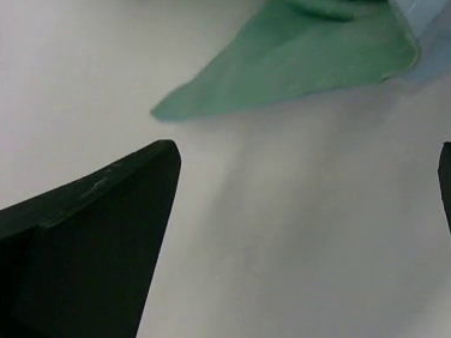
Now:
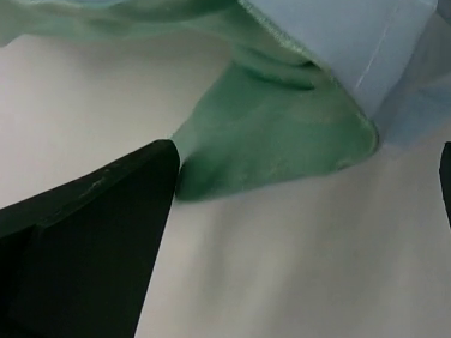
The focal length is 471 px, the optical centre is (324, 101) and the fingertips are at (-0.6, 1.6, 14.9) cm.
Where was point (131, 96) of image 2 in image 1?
[174, 19]
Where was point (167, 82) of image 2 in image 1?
[209, 9]
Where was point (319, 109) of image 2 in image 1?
[363, 35]
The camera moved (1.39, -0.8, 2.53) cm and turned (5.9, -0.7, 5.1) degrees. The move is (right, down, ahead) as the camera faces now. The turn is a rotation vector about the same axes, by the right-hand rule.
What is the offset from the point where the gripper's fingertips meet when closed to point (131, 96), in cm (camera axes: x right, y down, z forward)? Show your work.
In image 1: (174, 19)
Lens distortion: small
Without the rotation = (174, 19) rotated by (-5.9, 0.7, -5.1) degrees = (177, 82)
Shift in x = 177 - 131 = 46 px
Pixels from centre = 177 - 324 = -147 px
Depth = (focal length × move right - pixels from centre × move ahead) / shift = (471 × 1.39 - (-147) × 2.53) / 46 = (654.69 - (-371.91)) / 46 = 1026.6 / 46 = 22.3 cm
Right of the camera = (x - centre x) × depth / focal length = (131 - 324) × 22.3 / 471 = -9.1 cm
Down from the camera = (y - centre y) × depth / focal length = (96 - 101) × 22.3 / 471 = -0.2 cm
From the fingertips = (right, down, depth) - fingertips = (-9.1, -0.2, 22.3) - (-0.6, 1.6, 14.9) = (-8.5, -1.8, 7.4) cm
Would the fingertips close on that exact spot? no
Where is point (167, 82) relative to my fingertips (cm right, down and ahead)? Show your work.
In image 1: (209, 9)
Lens distortion: small
Without the rotation = (209, 9) rotated by (-5.9, 0.7, -5.1) degrees = (211, 69)
Shift in x = 211 - 167 = 44 px
Pixels from centre = 211 - 324 = -113 px
Depth = (focal length × move right - pixels from centre × move ahead) / shift = (471 × 1.39 - (-113) × 2.53) / 44 = (654.69 - (-285.89)) / 44 = 940.58 / 44 = 21.4 cm
Right of the camera = (x - centre x) × depth / focal length = (167 - 324) × 21.4 / 471 = -7.1 cm
Down from the camera = (y - centre y) × depth / focal length = (82 - 101) × 21.4 / 471 = -0.9 cm
From the fingertips = (right, down, depth) - fingertips = (-7.1, -0.9, 21.4) - (-0.6, 1.6, 14.9) = (-6.5, -2.5, 6.5) cm
Would the fingertips close on that exact spot? no
